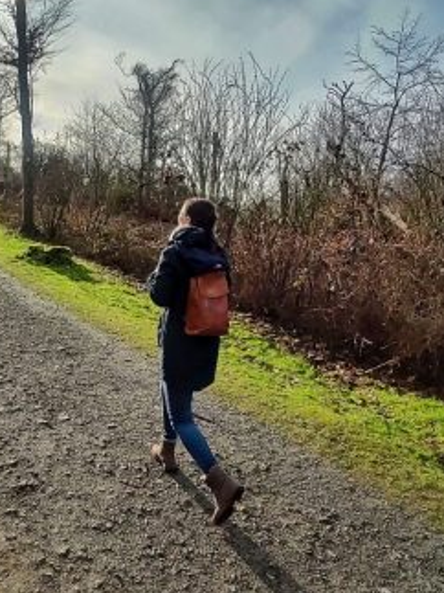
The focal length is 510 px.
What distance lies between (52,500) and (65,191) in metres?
12.9

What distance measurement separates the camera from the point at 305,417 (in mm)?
5606

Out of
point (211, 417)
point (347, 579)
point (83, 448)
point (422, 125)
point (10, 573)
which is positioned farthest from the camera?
point (422, 125)

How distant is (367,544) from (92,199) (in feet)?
43.8

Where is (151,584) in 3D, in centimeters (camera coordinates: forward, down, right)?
(311, 161, -44)

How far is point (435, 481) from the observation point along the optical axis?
4816 millimetres

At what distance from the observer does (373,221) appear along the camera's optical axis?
8.59 metres

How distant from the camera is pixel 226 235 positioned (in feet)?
33.5

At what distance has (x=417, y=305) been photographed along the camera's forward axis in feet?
23.2

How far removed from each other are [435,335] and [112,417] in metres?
3.99

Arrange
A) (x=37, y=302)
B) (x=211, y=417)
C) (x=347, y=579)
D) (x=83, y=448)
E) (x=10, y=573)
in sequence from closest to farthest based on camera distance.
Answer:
(x=10, y=573) → (x=347, y=579) → (x=83, y=448) → (x=211, y=417) → (x=37, y=302)

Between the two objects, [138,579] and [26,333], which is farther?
[26,333]

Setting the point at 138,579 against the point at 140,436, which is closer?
the point at 138,579

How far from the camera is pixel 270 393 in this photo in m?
6.05

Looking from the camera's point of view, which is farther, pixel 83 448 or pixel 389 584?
pixel 83 448

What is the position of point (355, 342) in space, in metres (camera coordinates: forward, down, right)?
(7.55, 0.56, 1.70)

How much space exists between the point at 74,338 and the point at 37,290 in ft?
8.32

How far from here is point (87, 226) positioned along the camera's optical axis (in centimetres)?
1417

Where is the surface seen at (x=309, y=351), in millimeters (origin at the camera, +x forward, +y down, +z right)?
(7740, 713, 1130)

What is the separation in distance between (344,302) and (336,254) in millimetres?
846

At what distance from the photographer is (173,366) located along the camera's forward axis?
147 inches

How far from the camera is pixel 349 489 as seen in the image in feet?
14.8

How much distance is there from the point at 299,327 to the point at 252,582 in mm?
5320
